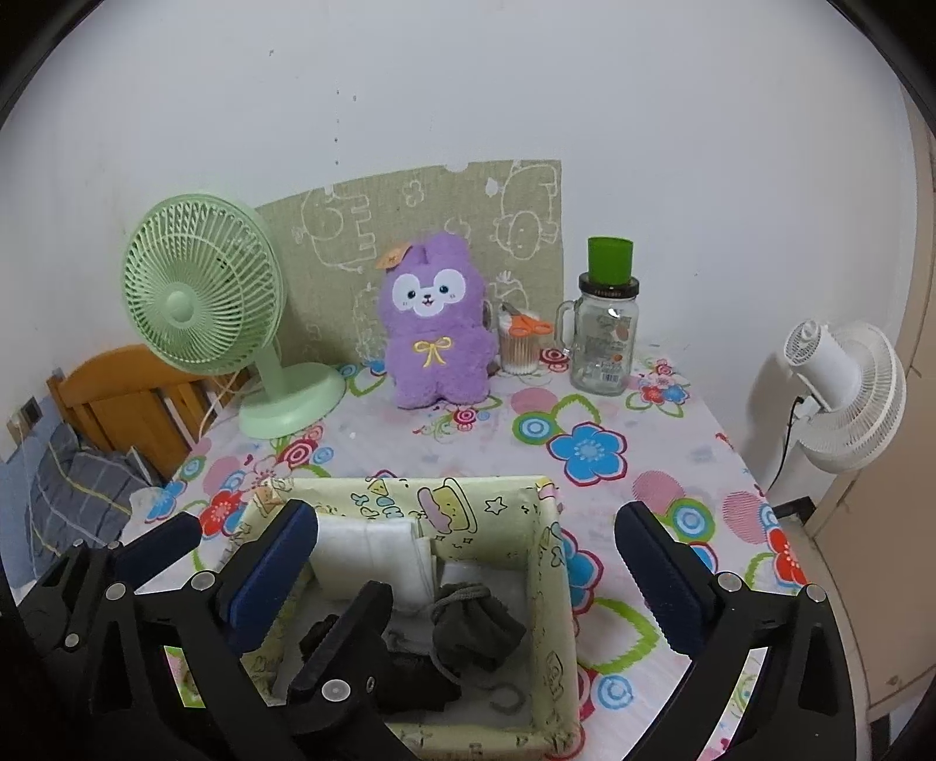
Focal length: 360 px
Which would a lidar pulse from the camera bounce back from sooner: the green desk fan or the purple plush toy?

the green desk fan

Which way in the image would the green desk fan need to slide to cover the purple plush toy, left or right?

right

By the rule that equal-sized things look smaller with distance, which of two equal-sized objects at these positions would seem smallest, the purple plush toy or the green desk fan?

the purple plush toy

On a mirror-reversed display of this view, which side of the purple plush toy would the green desk fan show up on, left or right?

right

